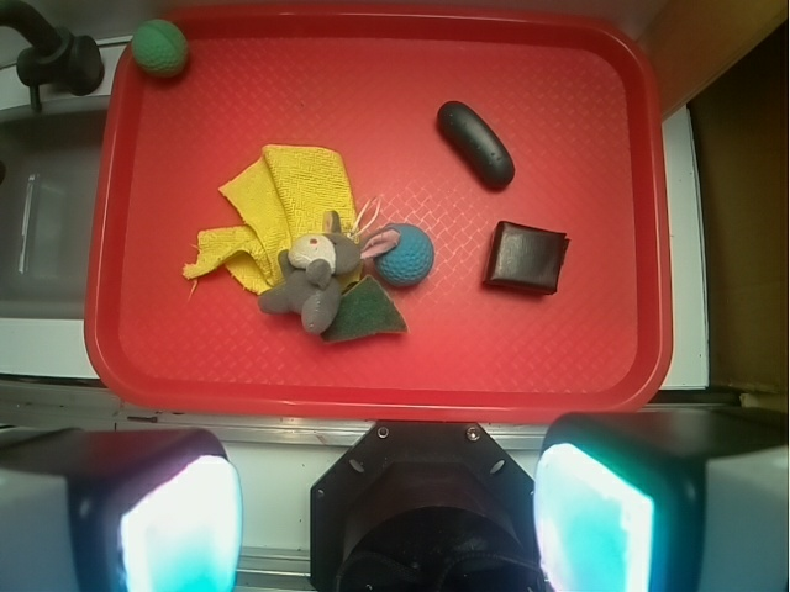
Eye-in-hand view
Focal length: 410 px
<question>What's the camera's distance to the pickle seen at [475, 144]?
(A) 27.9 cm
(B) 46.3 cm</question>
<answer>(A)</answer>
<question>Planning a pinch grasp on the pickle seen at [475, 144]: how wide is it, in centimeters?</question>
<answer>2.7 cm</answer>
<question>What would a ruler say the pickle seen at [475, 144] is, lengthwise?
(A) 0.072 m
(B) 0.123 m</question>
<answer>(A)</answer>
